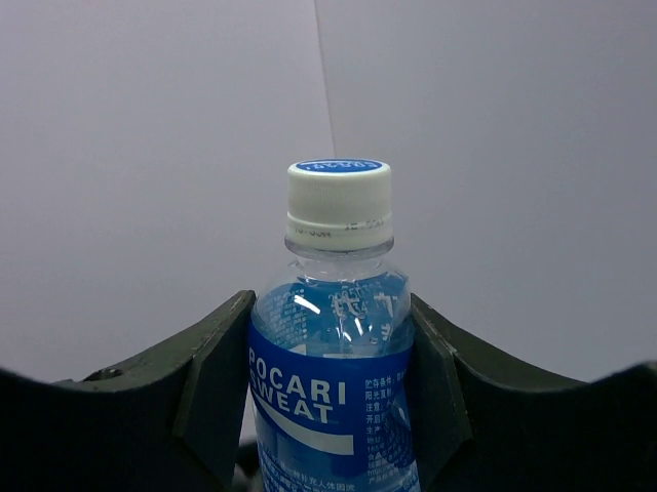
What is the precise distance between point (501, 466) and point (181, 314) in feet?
1.563

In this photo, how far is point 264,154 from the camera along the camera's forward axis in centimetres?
53.7

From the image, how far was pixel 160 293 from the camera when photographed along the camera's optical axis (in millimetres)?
474

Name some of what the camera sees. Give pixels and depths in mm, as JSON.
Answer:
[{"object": "blue-labelled bottle", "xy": [331, 411], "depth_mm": 103}]

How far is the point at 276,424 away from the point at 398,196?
437 mm

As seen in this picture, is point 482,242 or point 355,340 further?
point 482,242

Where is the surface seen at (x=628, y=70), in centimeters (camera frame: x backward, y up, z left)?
(-29.2, 12.7, -22.2)

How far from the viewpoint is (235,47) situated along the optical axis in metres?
0.504

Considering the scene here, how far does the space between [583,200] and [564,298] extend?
0.092 m

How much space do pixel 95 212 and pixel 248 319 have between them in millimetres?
382

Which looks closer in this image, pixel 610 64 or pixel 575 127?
pixel 610 64

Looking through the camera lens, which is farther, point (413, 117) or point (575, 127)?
point (413, 117)

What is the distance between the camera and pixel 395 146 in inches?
19.86

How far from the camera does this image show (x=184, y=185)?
48.2cm

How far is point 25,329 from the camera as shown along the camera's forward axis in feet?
1.318

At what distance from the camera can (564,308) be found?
0.369 metres

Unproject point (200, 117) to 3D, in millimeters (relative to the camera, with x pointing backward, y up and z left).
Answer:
(-487, 154, 150)

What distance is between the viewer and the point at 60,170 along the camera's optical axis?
411 mm
